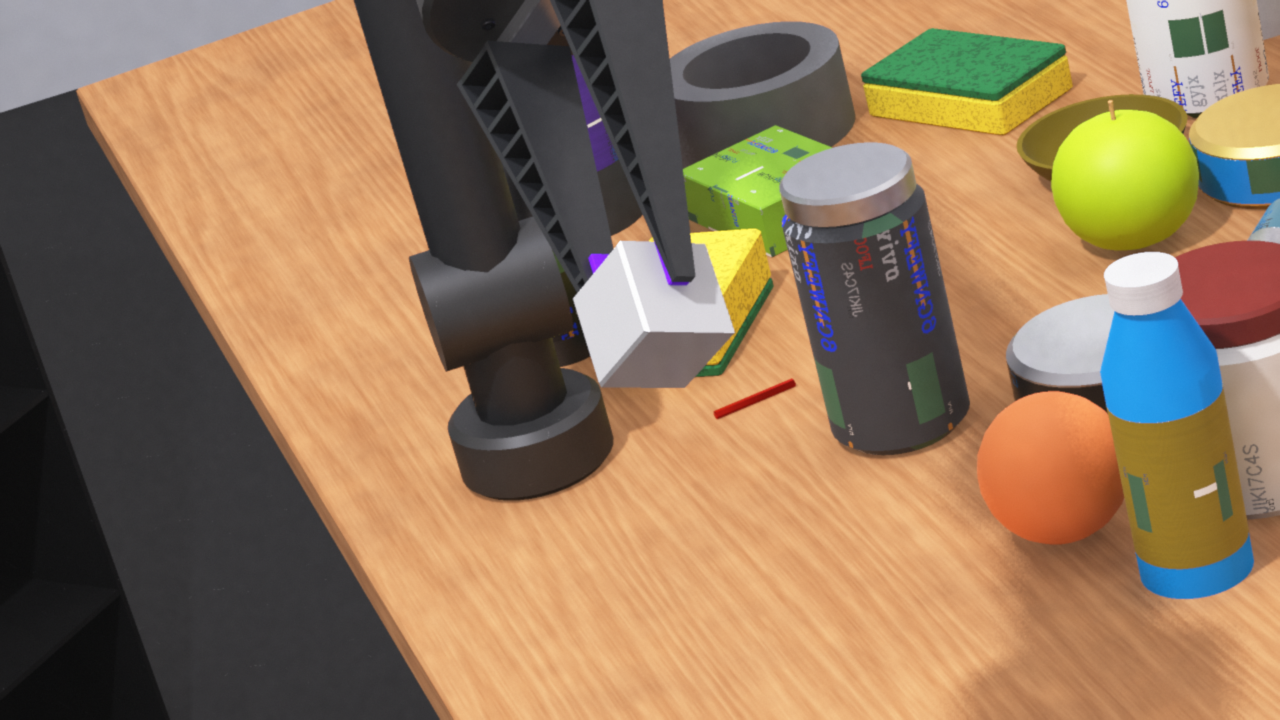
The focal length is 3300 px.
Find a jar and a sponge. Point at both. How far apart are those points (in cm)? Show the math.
Jar: at (873, 298), depth ≈ 151.4 cm
Sponge: at (967, 81), depth ≈ 186.2 cm
Offset in the image plane ≈ 15.0 cm
Depth offset = 186.2 − 151.4 = 34.8 cm
Distance = √(offset in the image plane² + depth offset²) = √(15.0² + 34.8²) = 37.9 cm
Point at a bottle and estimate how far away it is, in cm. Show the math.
Position in the image: (1172, 435)
Opposite edges: (1138, 254), (1202, 597)
Size in pixels = √((1202 − 1138)² + (597 − 254)²) = 349 px
True size ≈ 15.0 cm
Depth = focal length × true size / size in pixels = 3300 × 15.0 / 349 = 141.8 cm
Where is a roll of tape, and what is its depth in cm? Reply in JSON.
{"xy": [760, 87], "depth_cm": 187.3}
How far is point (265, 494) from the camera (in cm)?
353.0
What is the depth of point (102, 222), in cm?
433.9
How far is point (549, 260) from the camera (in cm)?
156.9
